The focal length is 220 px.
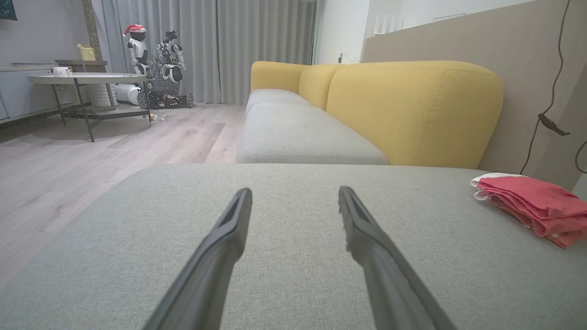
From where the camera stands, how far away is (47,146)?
1.492m

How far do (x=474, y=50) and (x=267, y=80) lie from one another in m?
2.322

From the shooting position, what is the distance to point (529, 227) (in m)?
0.384

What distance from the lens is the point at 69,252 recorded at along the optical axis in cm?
27.9

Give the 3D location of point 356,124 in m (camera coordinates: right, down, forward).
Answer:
(0.342, -0.275, 1.221)

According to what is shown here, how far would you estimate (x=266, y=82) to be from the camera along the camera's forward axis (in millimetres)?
2834

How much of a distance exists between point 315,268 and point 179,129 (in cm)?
219.8

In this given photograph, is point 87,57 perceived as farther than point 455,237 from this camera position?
Yes

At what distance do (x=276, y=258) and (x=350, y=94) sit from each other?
1.227 meters

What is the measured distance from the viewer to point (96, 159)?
4.531 ft

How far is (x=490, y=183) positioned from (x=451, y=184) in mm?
97

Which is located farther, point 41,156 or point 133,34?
point 133,34

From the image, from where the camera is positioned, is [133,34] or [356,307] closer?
[356,307]

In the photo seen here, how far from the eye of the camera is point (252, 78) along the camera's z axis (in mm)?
2839

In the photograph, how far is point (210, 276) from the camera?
6.3cm

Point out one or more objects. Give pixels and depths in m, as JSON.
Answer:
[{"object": "round table", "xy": [86, 79], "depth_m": 1.501}]

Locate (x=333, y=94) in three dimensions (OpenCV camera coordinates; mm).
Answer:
(290, -578, 1609)

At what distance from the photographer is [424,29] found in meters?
1.164
